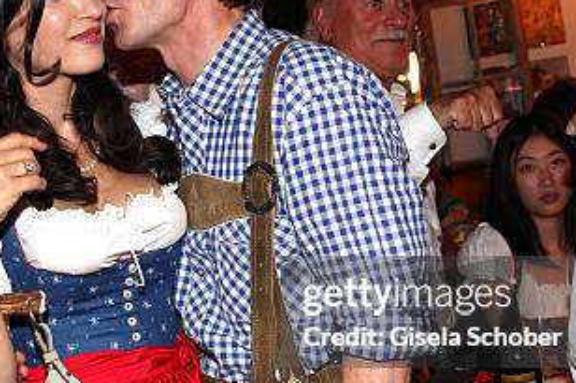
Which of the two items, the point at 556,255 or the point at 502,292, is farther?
the point at 556,255

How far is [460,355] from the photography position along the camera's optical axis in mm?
1912

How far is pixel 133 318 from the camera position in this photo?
1742 mm

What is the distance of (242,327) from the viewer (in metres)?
1.72

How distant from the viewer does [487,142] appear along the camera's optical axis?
265 inches

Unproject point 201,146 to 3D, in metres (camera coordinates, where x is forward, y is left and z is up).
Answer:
(1.83, 0.15, 0.08)

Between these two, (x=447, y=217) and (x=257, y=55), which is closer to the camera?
(x=257, y=55)

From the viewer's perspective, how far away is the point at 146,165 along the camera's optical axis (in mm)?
1880

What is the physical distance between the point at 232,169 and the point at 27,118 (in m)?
0.39

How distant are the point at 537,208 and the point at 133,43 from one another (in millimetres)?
2586

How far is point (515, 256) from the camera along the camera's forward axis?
4061 millimetres

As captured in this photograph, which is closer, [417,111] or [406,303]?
[406,303]

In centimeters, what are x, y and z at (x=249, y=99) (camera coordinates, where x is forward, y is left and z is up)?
(172, 6, 15)

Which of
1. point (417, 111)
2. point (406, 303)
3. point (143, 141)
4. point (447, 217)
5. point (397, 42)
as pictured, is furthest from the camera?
point (447, 217)

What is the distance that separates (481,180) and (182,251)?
17.2ft

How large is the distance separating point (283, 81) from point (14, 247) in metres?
0.52

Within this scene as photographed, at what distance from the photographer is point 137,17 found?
187 cm

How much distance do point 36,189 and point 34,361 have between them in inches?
13.7

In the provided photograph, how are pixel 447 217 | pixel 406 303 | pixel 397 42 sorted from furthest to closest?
pixel 447 217
pixel 397 42
pixel 406 303

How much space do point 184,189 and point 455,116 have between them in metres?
1.09

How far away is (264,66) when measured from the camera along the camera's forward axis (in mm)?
1734

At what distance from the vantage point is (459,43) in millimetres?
6895

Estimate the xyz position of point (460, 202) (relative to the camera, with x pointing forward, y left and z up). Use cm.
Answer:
(595, -97, -6)
